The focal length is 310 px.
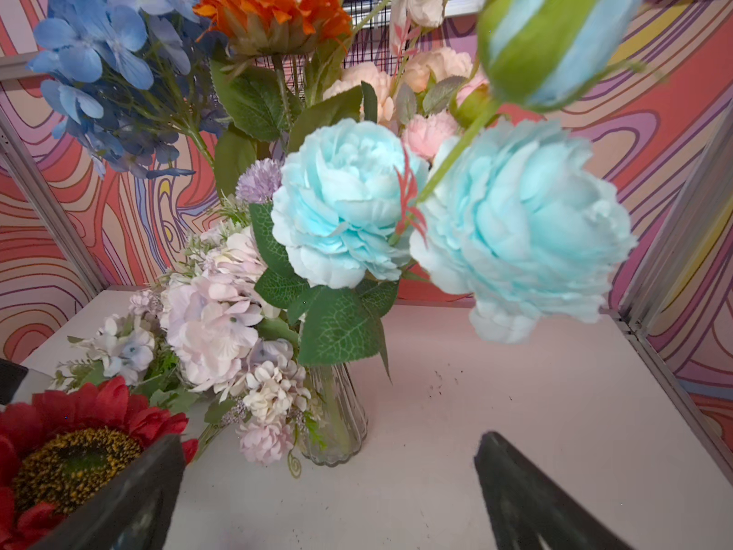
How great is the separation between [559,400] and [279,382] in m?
0.445

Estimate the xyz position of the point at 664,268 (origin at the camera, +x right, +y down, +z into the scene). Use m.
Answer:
(0.474, -0.009, 0.561)

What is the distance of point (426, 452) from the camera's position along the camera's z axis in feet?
1.364

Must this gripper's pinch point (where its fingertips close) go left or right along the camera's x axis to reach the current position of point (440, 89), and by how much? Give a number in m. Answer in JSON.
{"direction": "right", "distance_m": 0.072}

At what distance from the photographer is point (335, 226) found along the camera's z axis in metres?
0.130

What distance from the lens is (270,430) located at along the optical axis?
185 millimetres

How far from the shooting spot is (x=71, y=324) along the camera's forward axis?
24.44 inches

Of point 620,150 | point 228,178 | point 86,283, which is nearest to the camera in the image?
point 228,178

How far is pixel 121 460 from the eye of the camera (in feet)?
0.459

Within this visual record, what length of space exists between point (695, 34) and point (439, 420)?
543mm

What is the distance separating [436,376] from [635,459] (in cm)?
23.7

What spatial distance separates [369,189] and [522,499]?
101 mm

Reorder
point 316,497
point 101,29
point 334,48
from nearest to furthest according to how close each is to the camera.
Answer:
point 101,29 → point 334,48 → point 316,497

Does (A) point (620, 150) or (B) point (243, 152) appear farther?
(A) point (620, 150)

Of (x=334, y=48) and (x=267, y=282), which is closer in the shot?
(x=267, y=282)

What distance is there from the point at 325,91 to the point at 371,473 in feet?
1.333

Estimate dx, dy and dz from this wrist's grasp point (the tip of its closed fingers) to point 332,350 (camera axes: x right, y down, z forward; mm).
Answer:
(-2, -22, 30)

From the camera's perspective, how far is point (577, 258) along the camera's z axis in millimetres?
93

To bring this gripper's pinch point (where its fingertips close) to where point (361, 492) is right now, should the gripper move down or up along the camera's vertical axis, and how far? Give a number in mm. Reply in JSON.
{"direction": "down", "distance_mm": 198}

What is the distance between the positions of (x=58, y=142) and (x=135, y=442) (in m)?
0.729

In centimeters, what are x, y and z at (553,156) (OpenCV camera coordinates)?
(5.1, -3.1, 9.3)

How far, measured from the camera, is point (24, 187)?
57.3 centimetres

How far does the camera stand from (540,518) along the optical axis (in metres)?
0.076

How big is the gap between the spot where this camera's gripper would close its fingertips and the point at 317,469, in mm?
361

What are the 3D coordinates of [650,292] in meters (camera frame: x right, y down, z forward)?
(0.475, 0.028, 0.587)

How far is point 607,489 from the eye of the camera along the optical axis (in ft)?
1.270

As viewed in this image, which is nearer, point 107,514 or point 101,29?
point 107,514
